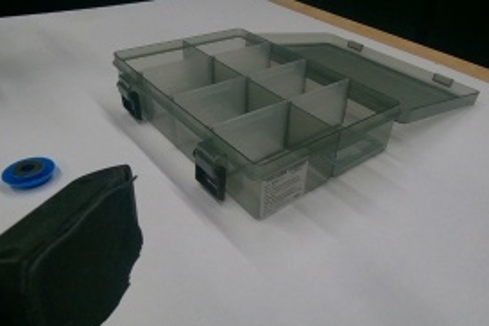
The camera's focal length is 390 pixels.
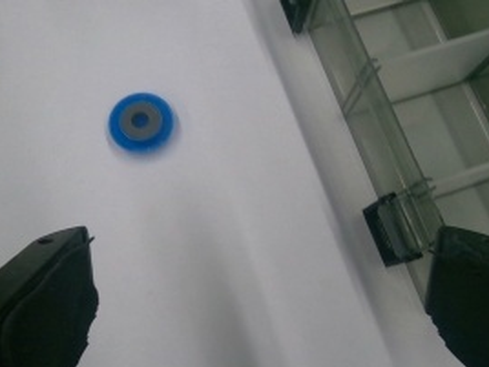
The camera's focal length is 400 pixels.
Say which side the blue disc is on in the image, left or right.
left
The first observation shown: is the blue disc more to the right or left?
left
